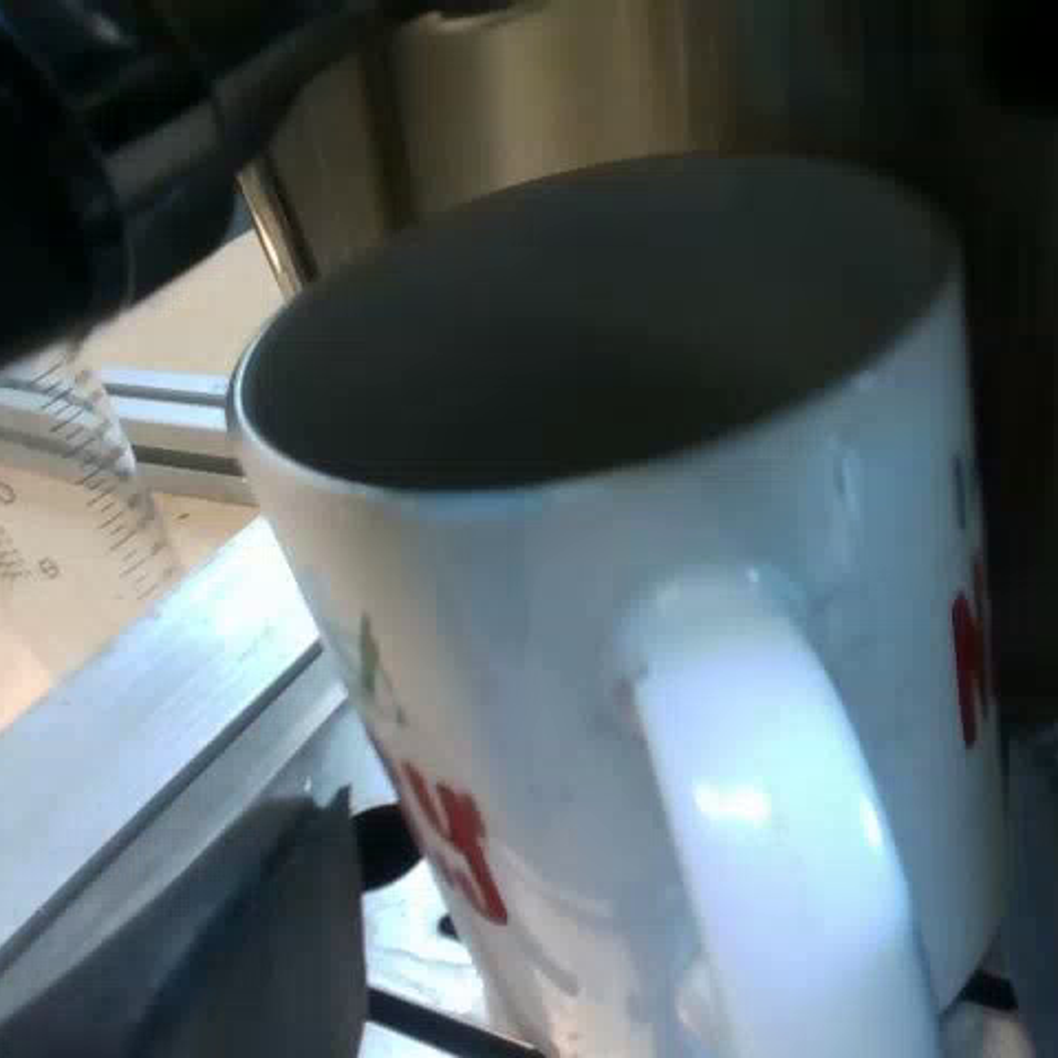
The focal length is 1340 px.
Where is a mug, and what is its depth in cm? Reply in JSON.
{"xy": [527, 538], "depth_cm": 11.9}
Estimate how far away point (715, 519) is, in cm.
11.7
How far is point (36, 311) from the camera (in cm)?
9.0
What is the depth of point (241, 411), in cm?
14.4
